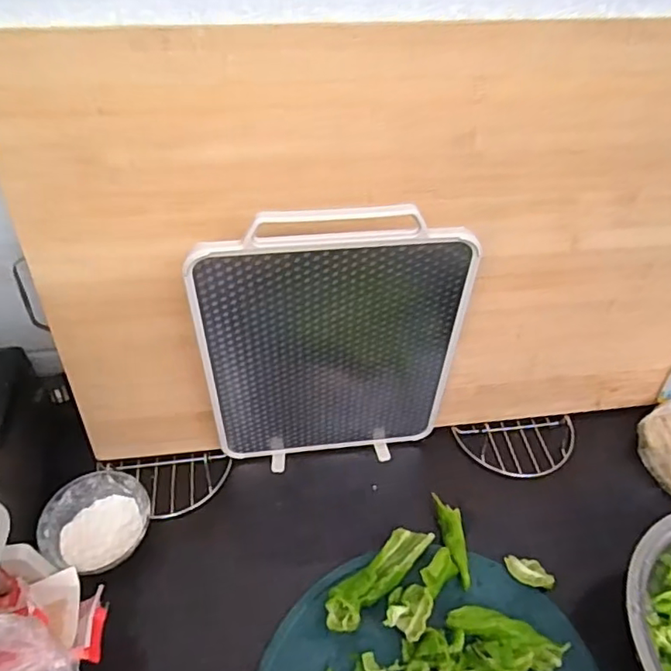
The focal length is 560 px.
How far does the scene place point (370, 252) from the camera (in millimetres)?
529

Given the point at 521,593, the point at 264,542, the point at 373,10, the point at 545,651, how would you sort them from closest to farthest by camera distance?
the point at 373,10
the point at 545,651
the point at 521,593
the point at 264,542

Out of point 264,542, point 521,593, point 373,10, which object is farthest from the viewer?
point 264,542

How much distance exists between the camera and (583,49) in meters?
0.53

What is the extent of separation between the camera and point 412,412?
2.421 ft

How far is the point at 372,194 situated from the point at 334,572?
0.43 meters

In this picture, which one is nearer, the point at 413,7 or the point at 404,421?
the point at 413,7

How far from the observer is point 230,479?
74.0 centimetres

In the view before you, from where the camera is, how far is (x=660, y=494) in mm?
748

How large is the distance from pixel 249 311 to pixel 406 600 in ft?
1.19

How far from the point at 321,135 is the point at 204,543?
1.623ft

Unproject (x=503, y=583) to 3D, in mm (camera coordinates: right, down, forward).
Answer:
(193, 285, 642)

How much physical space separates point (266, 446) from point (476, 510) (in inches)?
11.41

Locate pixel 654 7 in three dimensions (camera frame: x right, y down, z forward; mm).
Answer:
(306, -315, 534)

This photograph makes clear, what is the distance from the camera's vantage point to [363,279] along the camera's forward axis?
0.55 metres

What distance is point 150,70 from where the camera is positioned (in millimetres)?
488

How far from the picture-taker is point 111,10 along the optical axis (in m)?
0.47

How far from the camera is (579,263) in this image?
682mm

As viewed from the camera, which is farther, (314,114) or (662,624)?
(662,624)

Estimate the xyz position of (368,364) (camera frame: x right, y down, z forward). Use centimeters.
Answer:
(3.9, 3.4, 65.2)

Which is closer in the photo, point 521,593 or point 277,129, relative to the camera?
point 277,129

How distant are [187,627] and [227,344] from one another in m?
0.33

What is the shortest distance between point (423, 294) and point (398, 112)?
0.589 ft
